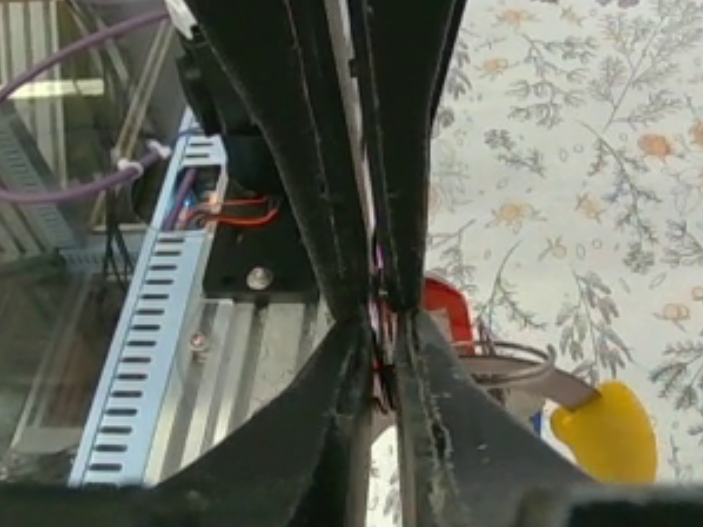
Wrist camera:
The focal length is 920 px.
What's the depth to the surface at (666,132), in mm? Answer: About 579mm from the camera.
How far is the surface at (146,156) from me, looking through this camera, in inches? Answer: Depth: 24.8in.
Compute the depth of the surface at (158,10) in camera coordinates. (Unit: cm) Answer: Depth: 75.5cm.
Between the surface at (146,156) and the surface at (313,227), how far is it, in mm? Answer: Straight line: 516mm.
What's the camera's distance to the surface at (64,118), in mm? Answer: The camera is 681mm from the surface at (64,118).
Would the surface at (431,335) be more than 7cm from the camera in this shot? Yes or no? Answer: yes
